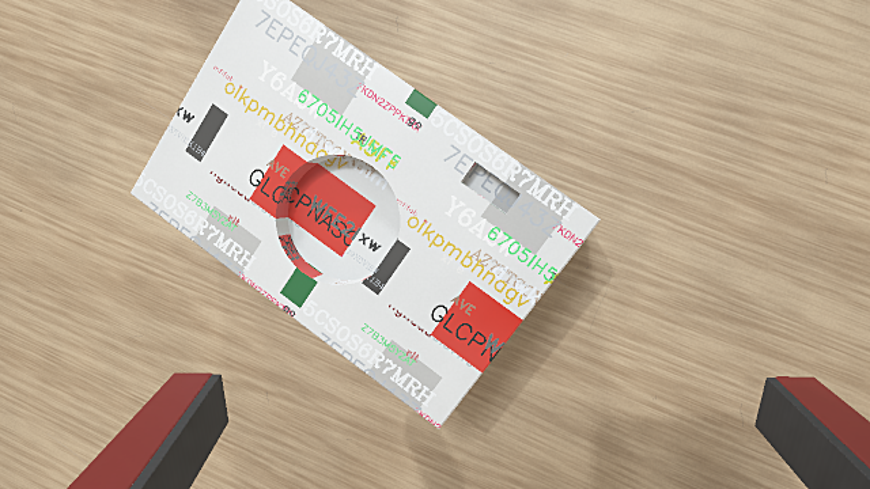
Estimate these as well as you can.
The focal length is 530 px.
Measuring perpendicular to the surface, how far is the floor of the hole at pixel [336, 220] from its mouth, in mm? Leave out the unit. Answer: 8
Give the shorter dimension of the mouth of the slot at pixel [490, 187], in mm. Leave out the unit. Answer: 7
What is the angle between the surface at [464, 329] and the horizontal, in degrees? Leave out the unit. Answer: 0
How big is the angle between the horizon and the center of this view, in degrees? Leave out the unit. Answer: 79
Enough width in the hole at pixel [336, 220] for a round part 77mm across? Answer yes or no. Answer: no
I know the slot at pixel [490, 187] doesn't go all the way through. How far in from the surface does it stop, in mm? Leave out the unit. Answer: 5
